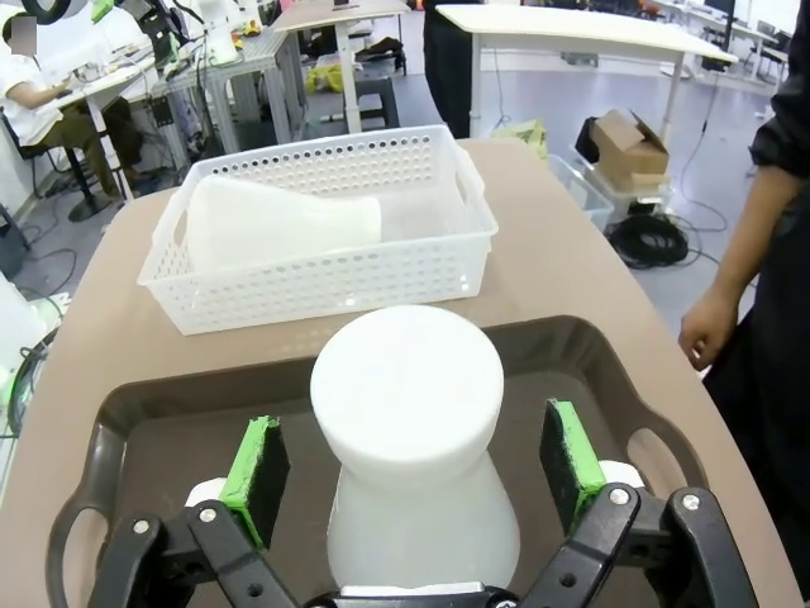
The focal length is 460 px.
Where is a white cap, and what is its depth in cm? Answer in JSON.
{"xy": [409, 379], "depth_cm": 12.4}
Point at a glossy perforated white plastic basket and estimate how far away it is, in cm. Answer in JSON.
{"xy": [406, 170], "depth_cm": 49.6}
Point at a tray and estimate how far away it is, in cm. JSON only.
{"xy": [167, 436], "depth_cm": 30.7}
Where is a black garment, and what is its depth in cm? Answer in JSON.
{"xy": [448, 44], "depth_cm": 174.6}
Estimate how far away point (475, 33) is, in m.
1.34
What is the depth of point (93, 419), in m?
0.32
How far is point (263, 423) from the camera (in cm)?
13.9
